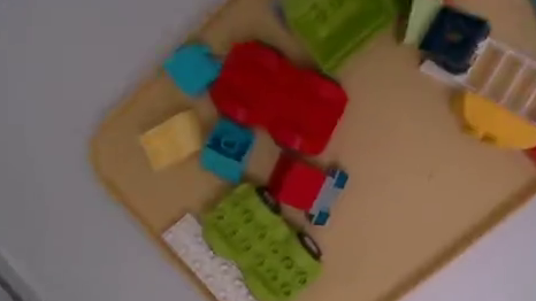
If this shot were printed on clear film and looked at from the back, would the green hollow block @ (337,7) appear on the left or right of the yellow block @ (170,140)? left
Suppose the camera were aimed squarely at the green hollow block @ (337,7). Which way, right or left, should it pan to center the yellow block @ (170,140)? left
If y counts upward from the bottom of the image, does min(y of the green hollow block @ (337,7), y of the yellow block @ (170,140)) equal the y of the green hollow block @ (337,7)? no
